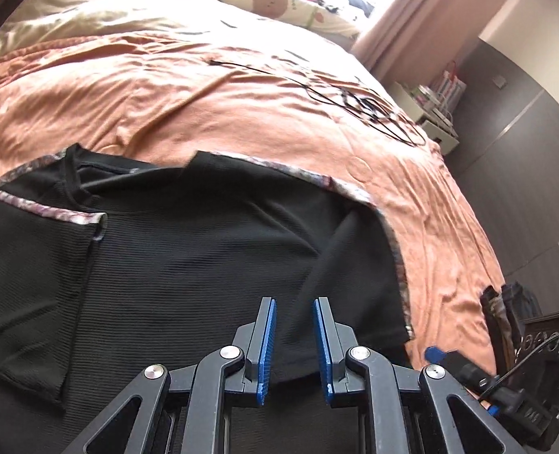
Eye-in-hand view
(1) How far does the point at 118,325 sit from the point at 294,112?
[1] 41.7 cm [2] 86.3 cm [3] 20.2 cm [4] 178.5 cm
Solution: [1] 41.7 cm
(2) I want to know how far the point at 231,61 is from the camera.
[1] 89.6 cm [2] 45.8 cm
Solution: [2] 45.8 cm
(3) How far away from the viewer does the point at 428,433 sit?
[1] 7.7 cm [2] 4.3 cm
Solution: [2] 4.3 cm
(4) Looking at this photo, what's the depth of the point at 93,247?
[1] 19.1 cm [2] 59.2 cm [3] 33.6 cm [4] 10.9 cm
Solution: [1] 19.1 cm
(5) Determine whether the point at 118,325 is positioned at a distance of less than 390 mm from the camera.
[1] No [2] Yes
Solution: [2] Yes
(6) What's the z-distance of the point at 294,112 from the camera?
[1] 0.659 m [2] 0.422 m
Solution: [2] 0.422 m
